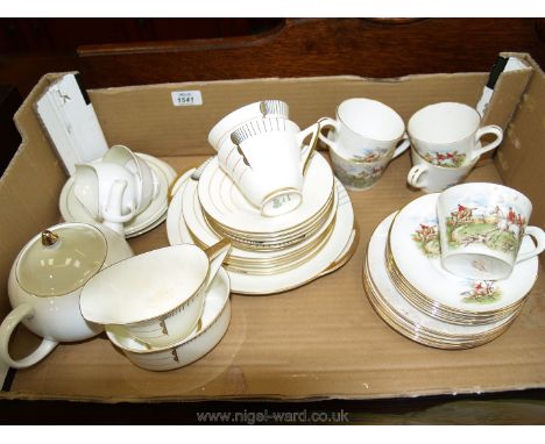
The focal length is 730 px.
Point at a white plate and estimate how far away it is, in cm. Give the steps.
Position in the image: (283, 278)
Opposite edges: (169, 236), (344, 252)
Size in pixels = sqrt((344 - 169)^2 + (252 - 236)^2) = 176 px
True size ≈ 20.6 cm
Depth = focal length * true size / size in pixels = 730 * 20.6 / 176 = 85.4 cm
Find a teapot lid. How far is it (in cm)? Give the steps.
Position in the image: (61, 259)
Opposite edges: (19, 283), (104, 236)
Size in pixels = sqrt((104 - 19)^2 + (283 - 236)^2) = 97 px
True size ≈ 10.7 cm
Depth = focal length * true size / size in pixels = 730 * 10.7 / 97 = 80.5 cm
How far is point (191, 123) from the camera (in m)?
1.01
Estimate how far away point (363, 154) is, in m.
0.93
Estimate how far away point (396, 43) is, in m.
1.01
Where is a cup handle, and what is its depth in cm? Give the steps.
Position in the image: (310, 145)
Opposite edges: (303, 174), (316, 122)
Size in pixels = sqrt((316 - 303)^2 + (174 - 122)^2) = 54 px
True size ≈ 6.1 cm
Depth = focal length * true size / size in pixels = 730 * 6.1 / 54 = 82.5 cm
